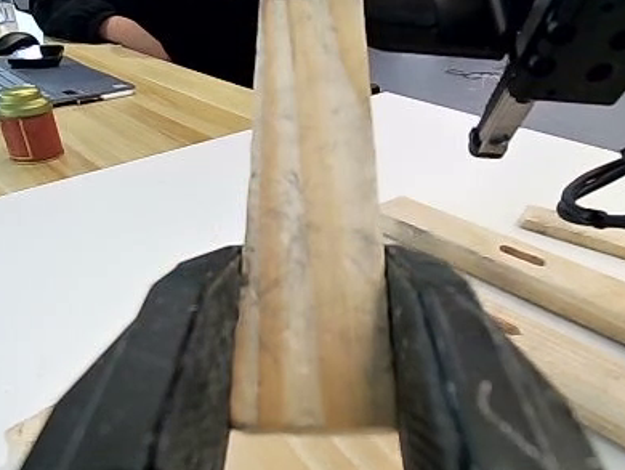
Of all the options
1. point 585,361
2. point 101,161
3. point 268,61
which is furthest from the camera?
point 101,161

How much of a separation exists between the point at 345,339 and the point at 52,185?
427 millimetres

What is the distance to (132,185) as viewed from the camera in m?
0.437

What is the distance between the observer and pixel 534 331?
263 millimetres

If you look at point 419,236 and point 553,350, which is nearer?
point 553,350

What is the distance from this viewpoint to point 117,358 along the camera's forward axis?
63mm

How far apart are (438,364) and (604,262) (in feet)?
1.147

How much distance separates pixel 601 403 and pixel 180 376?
0.229m

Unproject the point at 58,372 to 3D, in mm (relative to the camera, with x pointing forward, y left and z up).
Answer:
(255, 133, -72)

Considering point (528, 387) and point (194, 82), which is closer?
point (528, 387)

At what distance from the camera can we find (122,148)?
540mm

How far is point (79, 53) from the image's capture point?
0.929m

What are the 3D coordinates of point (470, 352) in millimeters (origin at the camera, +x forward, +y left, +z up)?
(64, -20, -15)

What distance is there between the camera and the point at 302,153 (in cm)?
10.1

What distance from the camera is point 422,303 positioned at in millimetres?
74

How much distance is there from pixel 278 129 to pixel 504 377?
0.067 metres

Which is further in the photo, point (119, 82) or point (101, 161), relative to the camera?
point (119, 82)

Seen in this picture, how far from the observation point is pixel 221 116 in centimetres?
64.0

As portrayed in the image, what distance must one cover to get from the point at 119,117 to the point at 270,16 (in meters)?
0.570

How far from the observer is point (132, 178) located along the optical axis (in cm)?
44.6

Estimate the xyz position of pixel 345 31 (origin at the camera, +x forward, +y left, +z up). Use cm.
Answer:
(11.8, -0.8, 5.0)

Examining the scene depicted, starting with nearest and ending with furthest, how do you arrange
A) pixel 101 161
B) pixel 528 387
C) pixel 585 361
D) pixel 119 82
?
pixel 528 387, pixel 585 361, pixel 101 161, pixel 119 82

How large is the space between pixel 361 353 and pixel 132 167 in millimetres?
433
